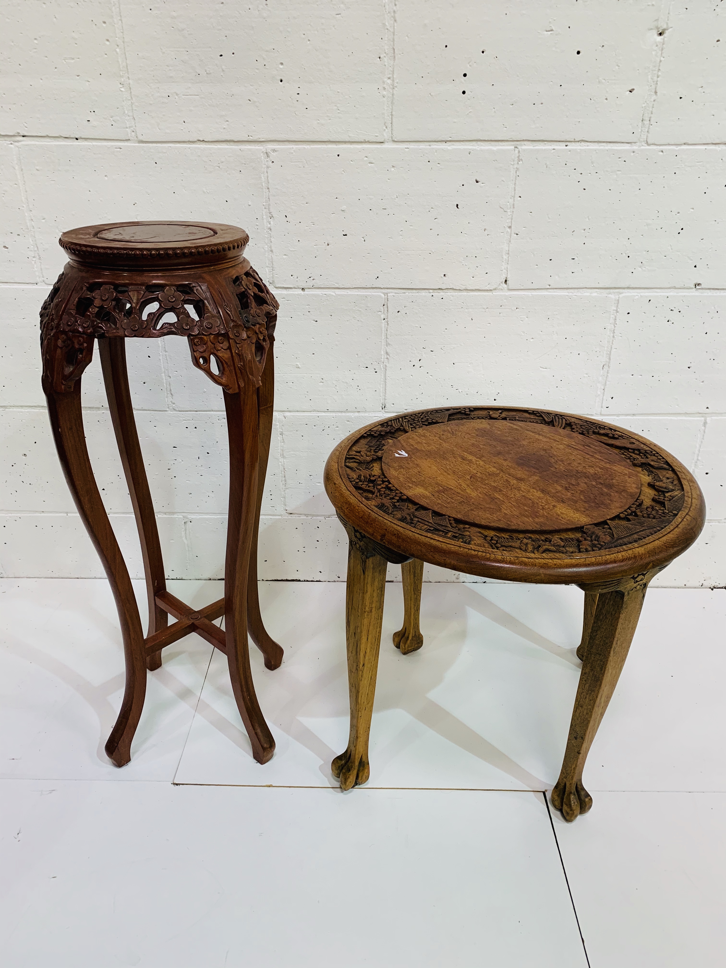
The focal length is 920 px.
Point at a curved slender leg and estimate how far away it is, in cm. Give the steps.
Pixel: (108, 559)
Endpoints: (65, 394), (126, 763)
Size in pixels = sqrt((126 - 65)^2 + (763 - 394)^2) = 374 px
Actual size: about 55.0 cm
Distance from the camera = focal length * actual size / size in pixels = 920 * 55.0 / 374 = 135.3 cm
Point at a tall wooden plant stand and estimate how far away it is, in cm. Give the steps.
Pixel: (234, 361)
Endpoints: (145, 222), (257, 760)
Size in pixels = sqrt((257 - 145)^2 + (760 - 222)^2) = 550 px
Actual size: about 75.6 cm
Distance from the camera = focal length * actual size / size in pixels = 920 * 75.6 / 550 = 126.5 cm
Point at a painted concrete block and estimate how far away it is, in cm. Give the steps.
Pixel: (140, 189)
Endpoints: (28, 189), (262, 189)
Size in pixels = 262 - 28 = 234 px
Actual size: about 40.7 cm
Distance from the camera = focal length * actual size / size in pixels = 920 * 40.7 / 234 = 160.0 cm
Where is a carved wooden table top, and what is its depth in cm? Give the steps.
Pixel: (517, 494)
Endpoints: (325, 473), (703, 514)
Size in pixels = sqrt((703 - 325)^2 + (514 - 473)^2) = 380 px
Actual size: about 53.8 cm
Distance from the camera = focal length * actual size / size in pixels = 920 * 53.8 / 380 = 130.3 cm
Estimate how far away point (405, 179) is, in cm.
158.0
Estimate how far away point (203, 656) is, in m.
1.715
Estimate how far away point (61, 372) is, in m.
1.216
